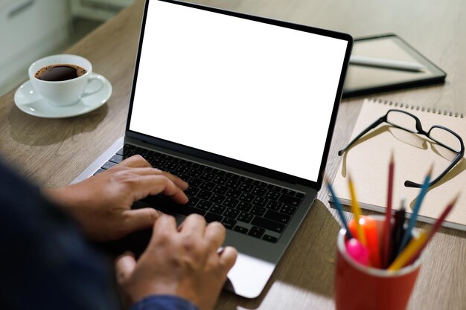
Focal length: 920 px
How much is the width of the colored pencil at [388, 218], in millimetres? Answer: About 6 millimetres.
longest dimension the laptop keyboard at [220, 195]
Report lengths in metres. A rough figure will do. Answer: About 0.25 metres.
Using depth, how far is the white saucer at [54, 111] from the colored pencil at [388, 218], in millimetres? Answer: About 621 millimetres.
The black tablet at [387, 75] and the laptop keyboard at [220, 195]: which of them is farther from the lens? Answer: The black tablet.
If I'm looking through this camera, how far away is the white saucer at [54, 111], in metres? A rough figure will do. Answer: About 1.40 metres.
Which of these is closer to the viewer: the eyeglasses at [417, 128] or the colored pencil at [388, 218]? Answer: The colored pencil.
